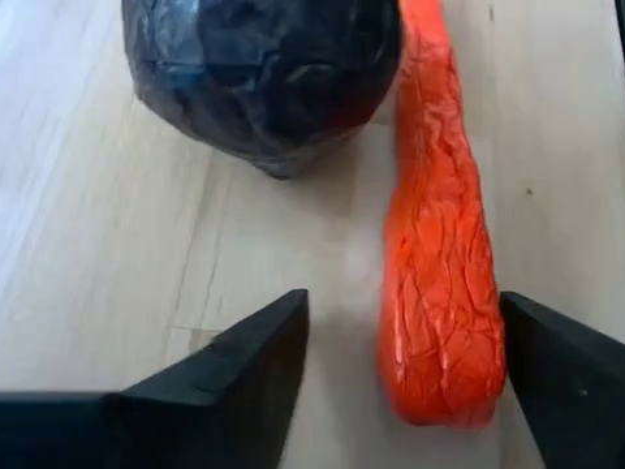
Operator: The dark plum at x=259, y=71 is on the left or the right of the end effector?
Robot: left
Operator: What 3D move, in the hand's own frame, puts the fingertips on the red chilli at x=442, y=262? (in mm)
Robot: 5 right, then 18 up, then 10 back
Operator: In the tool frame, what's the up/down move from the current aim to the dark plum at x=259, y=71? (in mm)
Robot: 58 up
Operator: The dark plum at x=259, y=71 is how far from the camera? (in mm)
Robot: 77
